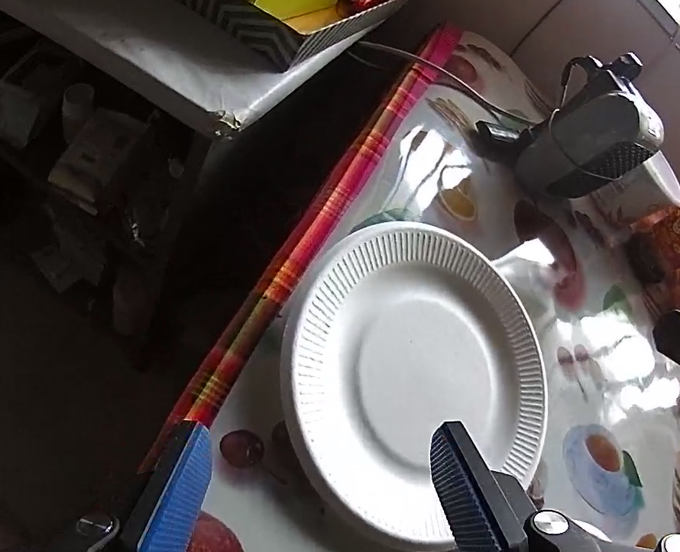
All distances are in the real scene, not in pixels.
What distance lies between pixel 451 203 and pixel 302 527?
0.239m

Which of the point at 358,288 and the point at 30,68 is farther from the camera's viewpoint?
the point at 30,68

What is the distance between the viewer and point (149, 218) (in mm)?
500

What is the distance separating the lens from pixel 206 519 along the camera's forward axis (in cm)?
16.9

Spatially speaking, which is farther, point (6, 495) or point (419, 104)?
point (6, 495)

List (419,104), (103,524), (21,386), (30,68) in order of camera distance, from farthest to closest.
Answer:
1. (21,386)
2. (30,68)
3. (419,104)
4. (103,524)

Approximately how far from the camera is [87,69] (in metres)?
0.489

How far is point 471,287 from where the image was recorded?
0.278 meters

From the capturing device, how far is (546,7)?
53.9 cm

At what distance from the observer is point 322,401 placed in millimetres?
206

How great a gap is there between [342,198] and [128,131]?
325 mm

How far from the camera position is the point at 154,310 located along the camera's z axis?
569mm

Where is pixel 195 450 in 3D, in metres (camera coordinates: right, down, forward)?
(-0.034, 0.041, 0.102)

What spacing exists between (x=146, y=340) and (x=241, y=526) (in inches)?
21.45

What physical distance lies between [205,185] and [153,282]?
176 millimetres

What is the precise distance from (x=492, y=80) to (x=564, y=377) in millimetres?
335

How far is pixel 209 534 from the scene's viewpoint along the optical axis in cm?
16.7

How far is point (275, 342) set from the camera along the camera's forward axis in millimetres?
223

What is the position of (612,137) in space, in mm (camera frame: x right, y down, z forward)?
(214, -112, 314)

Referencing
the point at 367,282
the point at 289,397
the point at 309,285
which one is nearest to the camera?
the point at 289,397

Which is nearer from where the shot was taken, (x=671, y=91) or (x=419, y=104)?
(x=419, y=104)

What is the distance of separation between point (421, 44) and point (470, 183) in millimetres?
220

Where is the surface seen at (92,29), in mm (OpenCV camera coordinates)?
(-170, -178, 264)
